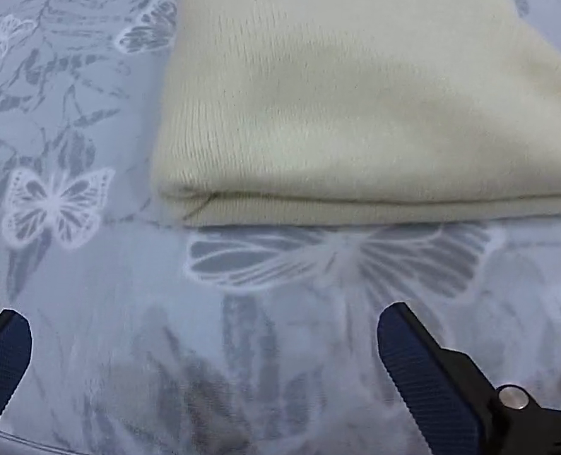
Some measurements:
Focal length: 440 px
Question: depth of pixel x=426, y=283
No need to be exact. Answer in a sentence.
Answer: The depth of pixel x=426, y=283 is 197 millimeters.

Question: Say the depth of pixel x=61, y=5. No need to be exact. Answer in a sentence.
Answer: The camera sees pixel x=61, y=5 at a depth of 327 millimeters.

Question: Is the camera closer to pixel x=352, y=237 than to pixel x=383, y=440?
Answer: no

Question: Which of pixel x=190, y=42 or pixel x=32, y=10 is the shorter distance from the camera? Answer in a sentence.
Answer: Of the two, pixel x=190, y=42 and pixel x=32, y=10, the one nearest the camera is pixel x=190, y=42.

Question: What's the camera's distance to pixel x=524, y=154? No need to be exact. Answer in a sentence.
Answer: Pixel x=524, y=154 has a depth from the camera of 175 millimeters.

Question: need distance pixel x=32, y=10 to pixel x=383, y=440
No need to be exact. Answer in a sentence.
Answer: The vector from pixel x=32, y=10 to pixel x=383, y=440 has a length of 433 millimeters.

